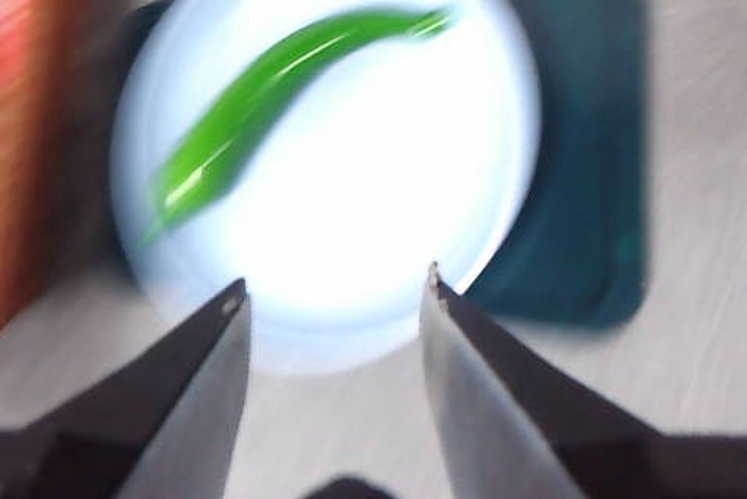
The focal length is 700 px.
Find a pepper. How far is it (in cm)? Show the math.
Pixel: (205, 166)
Edges: (152, 192), (396, 9)
Apparent size = sqrt((396 - 152)^2 + (192 - 9)^2) = 305 px
Actual size ≈ 14.4 cm
Depth = focal length * actual size / apparent size = 700 * 14.4 / 305 = 33.0 cm
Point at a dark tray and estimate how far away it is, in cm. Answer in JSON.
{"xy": [569, 263], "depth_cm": 28.0}
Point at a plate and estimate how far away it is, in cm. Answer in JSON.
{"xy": [393, 171], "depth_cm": 31.3}
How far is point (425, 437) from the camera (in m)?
0.298
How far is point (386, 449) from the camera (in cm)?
30.4
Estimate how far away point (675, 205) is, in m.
0.270
